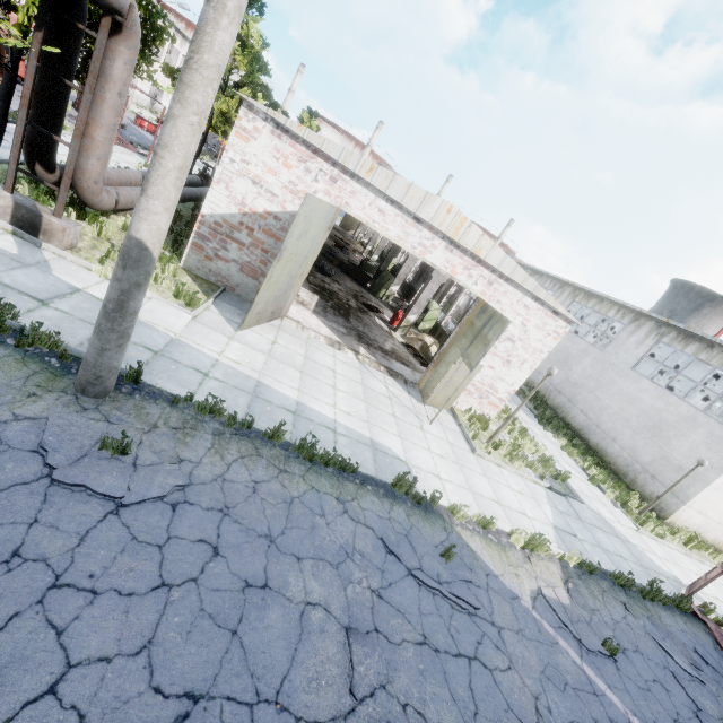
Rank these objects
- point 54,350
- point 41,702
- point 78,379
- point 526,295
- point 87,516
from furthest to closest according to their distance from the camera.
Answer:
point 526,295, point 54,350, point 78,379, point 87,516, point 41,702

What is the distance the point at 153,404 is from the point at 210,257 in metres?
6.74

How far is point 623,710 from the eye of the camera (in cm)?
598

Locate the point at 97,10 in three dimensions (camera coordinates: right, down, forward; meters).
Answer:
(-5.97, -7.94, 8.19)

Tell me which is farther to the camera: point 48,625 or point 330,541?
point 330,541

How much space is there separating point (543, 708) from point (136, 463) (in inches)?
265

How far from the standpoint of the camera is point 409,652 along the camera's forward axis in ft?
15.8

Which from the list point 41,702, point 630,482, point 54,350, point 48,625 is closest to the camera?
point 41,702

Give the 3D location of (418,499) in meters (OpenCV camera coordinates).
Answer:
(1.19, 2.90, 7.57)

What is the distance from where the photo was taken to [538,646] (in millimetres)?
6125

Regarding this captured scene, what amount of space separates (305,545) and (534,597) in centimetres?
505

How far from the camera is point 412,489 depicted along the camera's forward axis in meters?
7.59

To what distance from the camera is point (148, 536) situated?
4.26 meters

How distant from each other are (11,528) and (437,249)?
1122cm

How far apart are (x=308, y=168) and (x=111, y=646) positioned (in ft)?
35.3

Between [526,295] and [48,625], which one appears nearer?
[48,625]

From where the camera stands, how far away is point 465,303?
4253 centimetres

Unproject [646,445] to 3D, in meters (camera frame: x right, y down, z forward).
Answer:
(14.44, 4.26, 18.30)

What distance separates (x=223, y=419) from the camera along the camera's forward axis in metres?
6.53

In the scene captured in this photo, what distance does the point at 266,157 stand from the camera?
10.1m

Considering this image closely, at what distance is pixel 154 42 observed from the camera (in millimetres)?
10055

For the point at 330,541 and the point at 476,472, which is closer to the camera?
the point at 330,541

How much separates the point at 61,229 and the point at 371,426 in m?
8.45
